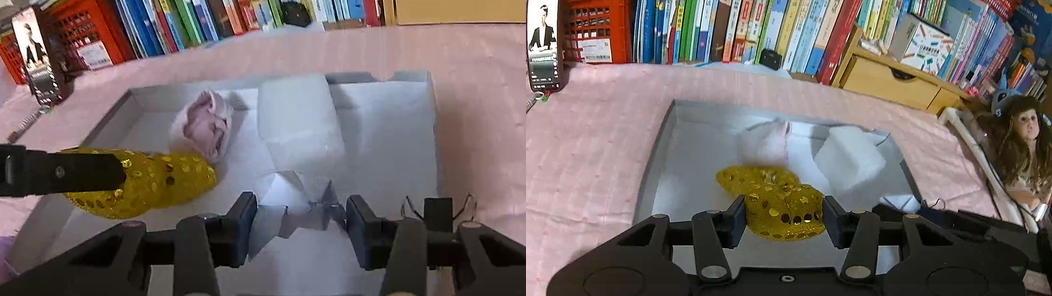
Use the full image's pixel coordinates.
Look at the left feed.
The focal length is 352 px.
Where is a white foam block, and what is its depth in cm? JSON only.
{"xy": [300, 123], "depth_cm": 20.6}
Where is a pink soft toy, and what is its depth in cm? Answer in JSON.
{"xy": [206, 128], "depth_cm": 26.6}
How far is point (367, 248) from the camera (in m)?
0.10
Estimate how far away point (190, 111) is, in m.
0.26
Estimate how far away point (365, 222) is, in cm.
10.2
